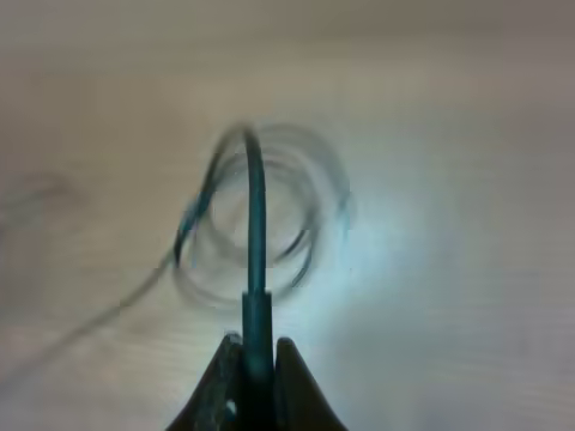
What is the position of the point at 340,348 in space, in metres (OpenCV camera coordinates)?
(0.057, 0.143, 0.418)

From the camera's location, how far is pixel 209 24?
20.32 inches

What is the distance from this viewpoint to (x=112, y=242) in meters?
0.474

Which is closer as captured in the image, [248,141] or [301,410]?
[301,410]

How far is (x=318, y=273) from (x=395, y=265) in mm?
85

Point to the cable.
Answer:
(254, 314)

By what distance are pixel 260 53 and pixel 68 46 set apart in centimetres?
28.5

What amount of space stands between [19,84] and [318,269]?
19.70 inches

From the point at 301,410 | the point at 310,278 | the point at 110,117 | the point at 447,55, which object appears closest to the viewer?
the point at 301,410

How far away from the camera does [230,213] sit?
18.20 inches

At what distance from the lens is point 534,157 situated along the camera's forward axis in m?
0.433

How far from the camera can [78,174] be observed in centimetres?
49.8

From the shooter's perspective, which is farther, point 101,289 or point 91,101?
point 91,101

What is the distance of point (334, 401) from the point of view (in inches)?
16.07

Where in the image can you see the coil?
[254, 228]

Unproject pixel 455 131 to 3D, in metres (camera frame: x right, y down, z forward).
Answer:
(0.191, -0.096, 0.450)

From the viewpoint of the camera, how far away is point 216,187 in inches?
18.55

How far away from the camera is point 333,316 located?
425 mm

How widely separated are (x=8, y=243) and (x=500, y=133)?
0.619 m
